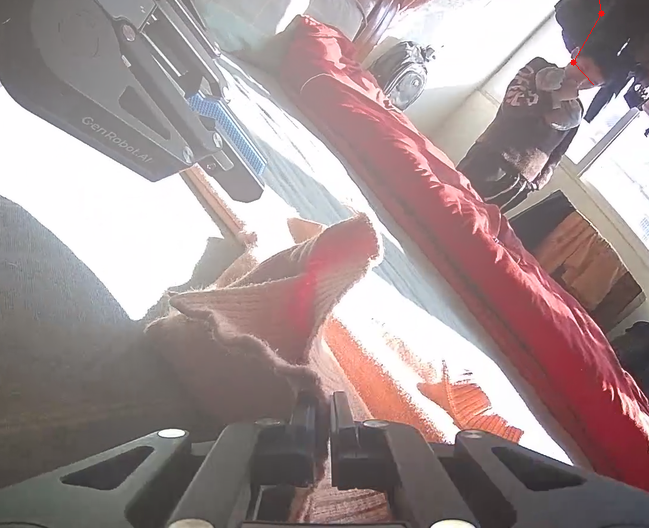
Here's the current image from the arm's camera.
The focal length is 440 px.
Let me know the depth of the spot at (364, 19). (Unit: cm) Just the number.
147.5

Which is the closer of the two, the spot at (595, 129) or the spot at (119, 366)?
spot at (119, 366)

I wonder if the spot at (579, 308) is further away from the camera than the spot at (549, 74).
No.

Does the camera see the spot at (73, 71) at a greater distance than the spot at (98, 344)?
No.

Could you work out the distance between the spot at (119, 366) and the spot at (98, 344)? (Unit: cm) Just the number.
1.8

